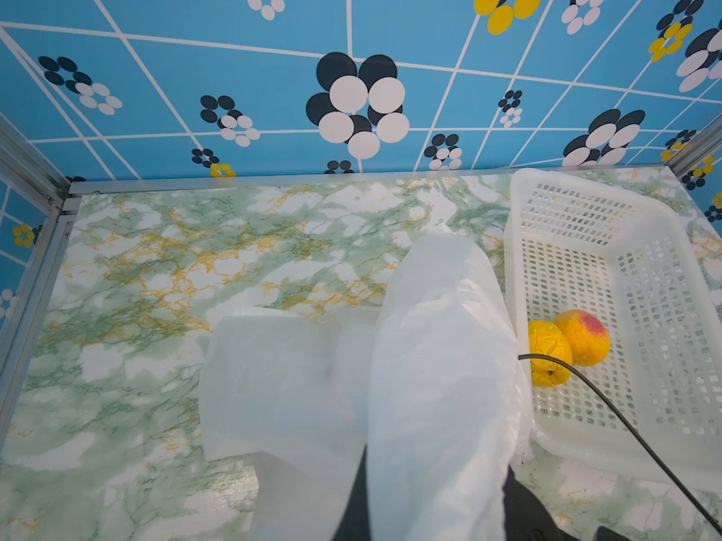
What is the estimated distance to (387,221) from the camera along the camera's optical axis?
1.650 ft

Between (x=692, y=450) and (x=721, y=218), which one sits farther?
(x=721, y=218)

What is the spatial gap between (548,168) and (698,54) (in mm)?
262

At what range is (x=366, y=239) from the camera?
486 millimetres

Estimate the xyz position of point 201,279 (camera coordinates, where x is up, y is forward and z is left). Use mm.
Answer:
(-10, 442, 213)

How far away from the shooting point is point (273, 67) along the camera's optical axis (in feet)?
1.303

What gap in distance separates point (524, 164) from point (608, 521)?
0.540 meters

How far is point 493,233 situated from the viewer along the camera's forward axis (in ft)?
1.668

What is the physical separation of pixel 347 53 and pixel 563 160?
0.493 m

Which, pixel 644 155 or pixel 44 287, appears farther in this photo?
pixel 644 155

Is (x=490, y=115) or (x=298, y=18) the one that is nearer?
(x=298, y=18)

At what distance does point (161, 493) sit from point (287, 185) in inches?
15.56

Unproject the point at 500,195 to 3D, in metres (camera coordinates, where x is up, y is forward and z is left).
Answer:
(0.130, 0.543, -0.256)

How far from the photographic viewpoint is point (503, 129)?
1.718 ft

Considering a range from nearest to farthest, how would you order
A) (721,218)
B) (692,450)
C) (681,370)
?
(692,450)
(681,370)
(721,218)

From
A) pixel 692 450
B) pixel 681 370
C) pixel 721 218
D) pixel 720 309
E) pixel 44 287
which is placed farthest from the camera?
pixel 721 218

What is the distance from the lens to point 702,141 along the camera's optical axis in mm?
574

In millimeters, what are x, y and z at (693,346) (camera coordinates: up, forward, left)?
(-91, 363, -421)

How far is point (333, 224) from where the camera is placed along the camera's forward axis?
19.42 inches

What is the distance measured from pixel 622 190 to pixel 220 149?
0.613m

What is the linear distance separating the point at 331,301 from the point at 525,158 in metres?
0.468

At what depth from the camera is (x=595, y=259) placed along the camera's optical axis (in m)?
0.497

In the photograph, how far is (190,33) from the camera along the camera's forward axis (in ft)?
1.171
